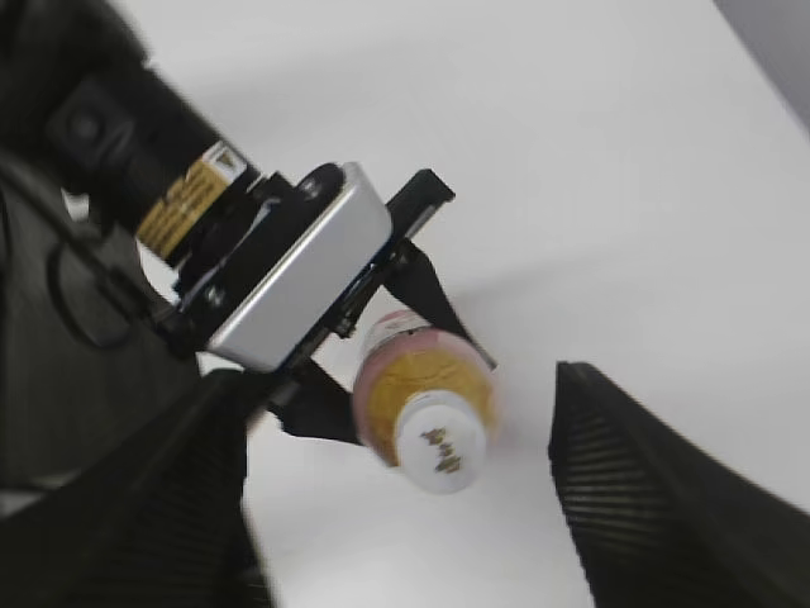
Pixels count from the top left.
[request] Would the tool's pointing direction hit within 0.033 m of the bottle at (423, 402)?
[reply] No
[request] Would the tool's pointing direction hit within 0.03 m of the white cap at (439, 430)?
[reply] No
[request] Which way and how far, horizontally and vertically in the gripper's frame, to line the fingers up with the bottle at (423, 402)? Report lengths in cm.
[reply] Right: 0.8 cm and down: 4.8 cm
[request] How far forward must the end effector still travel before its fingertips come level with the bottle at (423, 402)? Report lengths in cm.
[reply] 7.0 cm
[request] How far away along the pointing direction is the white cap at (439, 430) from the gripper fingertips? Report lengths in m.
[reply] 0.056 m
